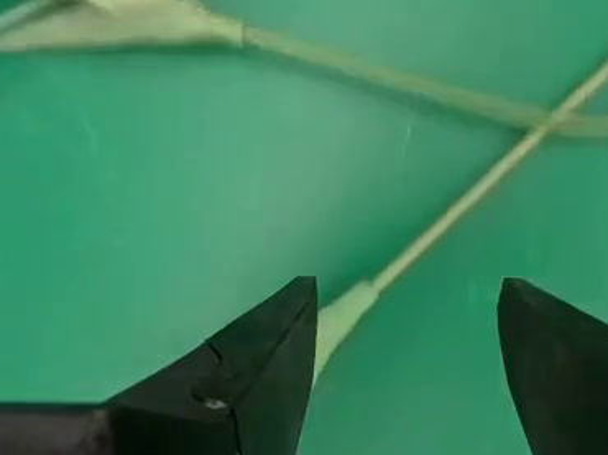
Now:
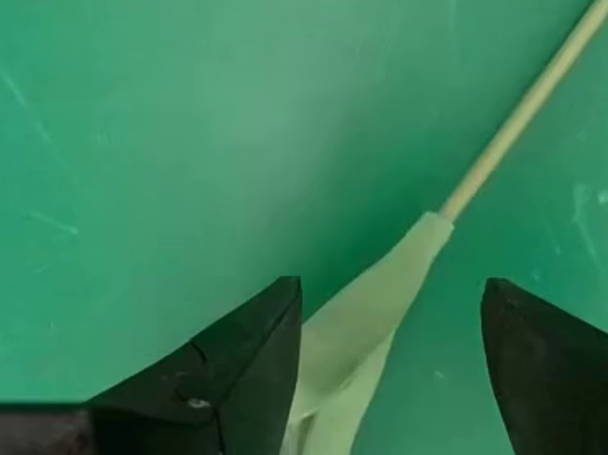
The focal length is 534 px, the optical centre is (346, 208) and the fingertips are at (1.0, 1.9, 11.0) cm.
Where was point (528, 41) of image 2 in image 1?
[451, 177]
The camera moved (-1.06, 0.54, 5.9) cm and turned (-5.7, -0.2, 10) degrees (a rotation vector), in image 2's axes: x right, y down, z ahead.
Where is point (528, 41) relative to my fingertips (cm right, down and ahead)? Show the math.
Match in image 1: (451, 177)
Lens distortion: small
Corrected for the turn = (451, 177) rotated by (5.7, 0.2, -10) degrees = (443, 105)
Shift in x = 443 − 528 = -85 px
Pixels from centre = 443 − 346 = 97 px
Depth = (focal length × move right − pixels from centre × move ahead) / shift = (534 × (-1.06) − 97 × 5.9) / (-85) = (-566.04 − 572.3) / (-85) = -1138.34 / (-85) = 13.4 cm
Right of the camera = (x − centre x) × depth / focal length = (528 − 346) × 13.4 / 534 = 4.6 cm
Down from the camera = (y − centre y) × depth / focal length = (41 − 208) × 13.4 / 534 = -4.2 cm
From the fingertips = (right, down, depth) − fingertips = (4.6, -4.2, 13.4) − (1.0, 1.9, 11.0) = (3.6, -6.1, 2.4) cm
Between the fingers? no
